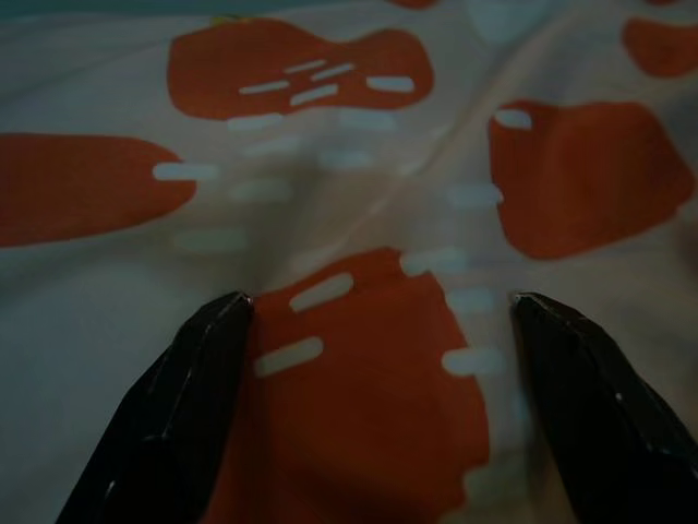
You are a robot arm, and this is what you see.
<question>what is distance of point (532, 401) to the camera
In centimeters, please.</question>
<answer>Around 9.5 cm.</answer>
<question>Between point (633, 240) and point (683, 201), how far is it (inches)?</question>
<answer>Around 0.8 in.</answer>
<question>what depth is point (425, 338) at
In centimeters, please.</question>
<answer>Around 10.0 cm.</answer>
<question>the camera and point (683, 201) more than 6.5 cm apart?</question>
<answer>Yes.</answer>
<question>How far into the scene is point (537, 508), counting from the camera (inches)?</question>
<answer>Around 3.5 in.</answer>
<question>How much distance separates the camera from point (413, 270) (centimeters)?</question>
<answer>Around 10.9 cm.</answer>
